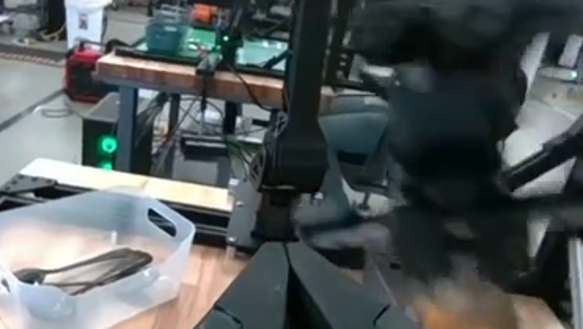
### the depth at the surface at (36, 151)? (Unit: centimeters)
290.1 centimetres.

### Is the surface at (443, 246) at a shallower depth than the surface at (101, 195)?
Yes.

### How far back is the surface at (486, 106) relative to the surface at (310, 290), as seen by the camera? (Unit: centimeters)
21.0 centimetres.

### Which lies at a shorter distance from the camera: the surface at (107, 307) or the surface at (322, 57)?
The surface at (107, 307).

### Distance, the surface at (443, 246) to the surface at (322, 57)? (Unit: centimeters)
36.8 centimetres.

